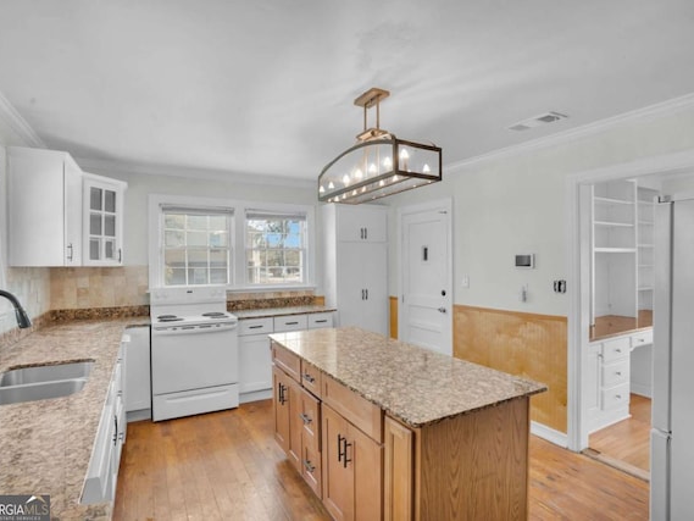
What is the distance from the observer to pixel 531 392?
68.1 inches

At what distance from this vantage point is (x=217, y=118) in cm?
287

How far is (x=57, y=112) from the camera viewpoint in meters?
2.77

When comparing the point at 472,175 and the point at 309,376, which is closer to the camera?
the point at 309,376

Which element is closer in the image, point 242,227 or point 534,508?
point 534,508

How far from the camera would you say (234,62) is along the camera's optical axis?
6.68 feet

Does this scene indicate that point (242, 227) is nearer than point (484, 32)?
No

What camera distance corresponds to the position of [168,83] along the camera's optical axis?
7.53 ft

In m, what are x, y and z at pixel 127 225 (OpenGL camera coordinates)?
(-2.28, 0.37, -4.23)

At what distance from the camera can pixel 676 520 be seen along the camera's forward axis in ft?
5.28

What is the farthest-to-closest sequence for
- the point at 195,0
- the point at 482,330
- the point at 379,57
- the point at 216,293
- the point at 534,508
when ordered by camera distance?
the point at 216,293 → the point at 482,330 → the point at 534,508 → the point at 379,57 → the point at 195,0

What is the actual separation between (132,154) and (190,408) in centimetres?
245

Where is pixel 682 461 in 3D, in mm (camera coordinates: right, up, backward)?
(1385, -830, -1586)

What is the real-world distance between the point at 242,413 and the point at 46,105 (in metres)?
2.95

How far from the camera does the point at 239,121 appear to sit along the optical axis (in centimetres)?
291

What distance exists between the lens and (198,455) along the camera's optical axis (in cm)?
307

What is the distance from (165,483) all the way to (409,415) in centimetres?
209

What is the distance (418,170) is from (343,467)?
5.09 ft

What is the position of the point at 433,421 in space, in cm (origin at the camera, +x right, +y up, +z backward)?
(32, -59, -143)

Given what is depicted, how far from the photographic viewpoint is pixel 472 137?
3200 millimetres

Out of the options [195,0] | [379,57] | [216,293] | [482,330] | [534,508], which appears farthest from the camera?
[216,293]

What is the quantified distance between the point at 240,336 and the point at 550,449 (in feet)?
9.86

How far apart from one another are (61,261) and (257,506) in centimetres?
215
